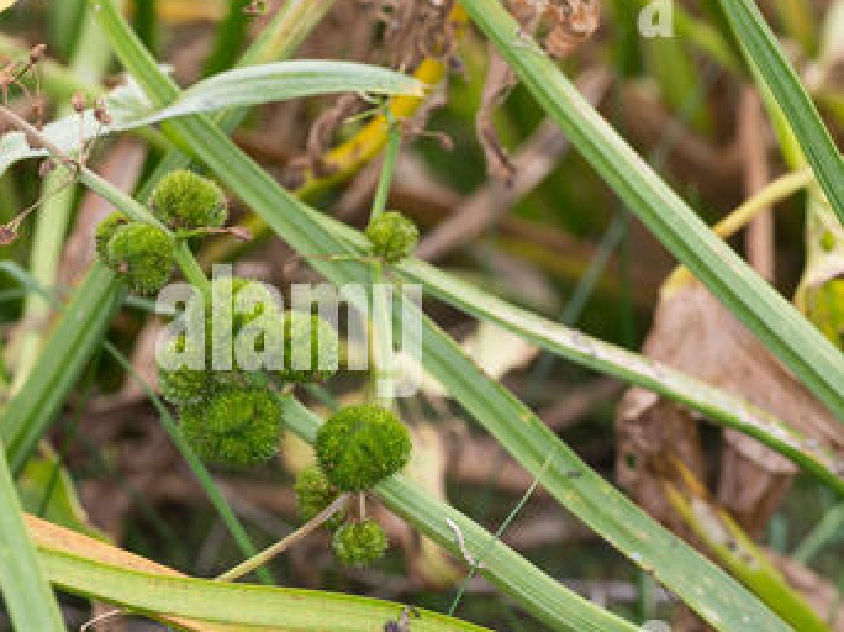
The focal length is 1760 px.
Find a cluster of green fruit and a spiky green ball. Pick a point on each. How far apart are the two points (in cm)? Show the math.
Cluster of green fruit: at (245, 383), depth ~ 31.6 cm
Spiky green ball: at (235, 425), depth ~ 30.8 cm
Offset in the image plane ~ 0.7 cm
Depth offset = 31.6 - 30.8 = 0.8 cm
Distance = sqrt(offset in the image plane**2 + depth offset**2) = sqrt(0.7**2 + 0.8**2) = 1.1 cm
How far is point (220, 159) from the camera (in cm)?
35.8
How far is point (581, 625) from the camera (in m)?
0.320
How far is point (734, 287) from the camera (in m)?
0.346
